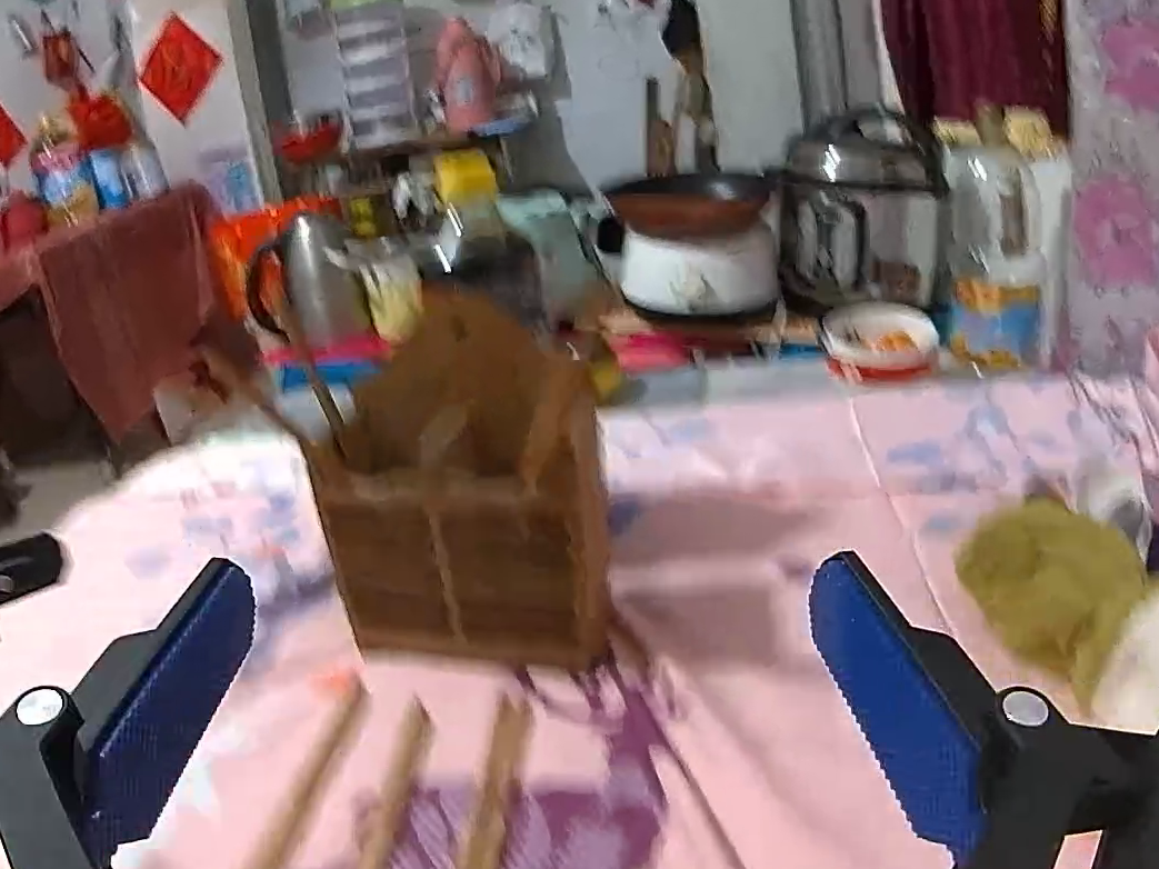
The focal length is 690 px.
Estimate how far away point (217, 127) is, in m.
2.237
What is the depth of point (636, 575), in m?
0.413
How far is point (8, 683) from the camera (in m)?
0.322
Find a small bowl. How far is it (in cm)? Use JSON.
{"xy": [849, 332], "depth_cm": 65.4}
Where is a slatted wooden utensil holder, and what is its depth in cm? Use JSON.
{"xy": [460, 492], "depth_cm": 32.1}
